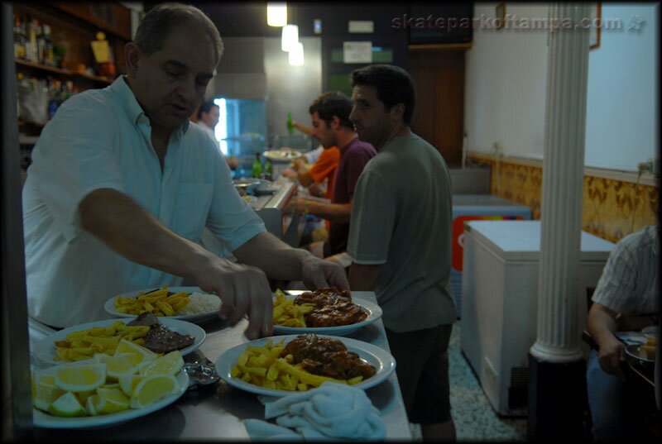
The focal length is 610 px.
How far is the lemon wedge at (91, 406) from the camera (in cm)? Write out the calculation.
Opposite edges: (91, 394), (91, 415)
Actual size ≈ 3.0 cm
Size in the image = 415 - 394 = 21 px
Depth = focal length · actual size / size in the image = 610 · 3.0 / 21 = 87.1 cm
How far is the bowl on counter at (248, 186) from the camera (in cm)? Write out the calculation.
Opposite edges: (233, 184), (260, 182)
Actual size ≈ 14.7 cm
Size in the image = √((260 - 233)² + (184 - 182)²) = 27 px
Depth = focal length · actual size / size in the image = 610 · 14.7 / 27 = 332.1 cm
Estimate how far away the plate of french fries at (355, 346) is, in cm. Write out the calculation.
Opposite edges: (216, 371), (393, 356)
Actual size ≈ 28.4 cm
Size in the image = √((393 - 216)² + (371 - 356)²) = 178 px
Depth = focal length · actual size / size in the image = 610 · 28.4 / 178 = 97.3 cm
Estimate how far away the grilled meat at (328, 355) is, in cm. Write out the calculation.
Opposite edges: (282, 349), (376, 369)
Actual size ≈ 16.2 cm
Size in the image = √((376 - 282)² + (369 - 349)²) = 96 px
Depth = focal length · actual size / size in the image = 610 · 16.2 / 96 = 102.9 cm
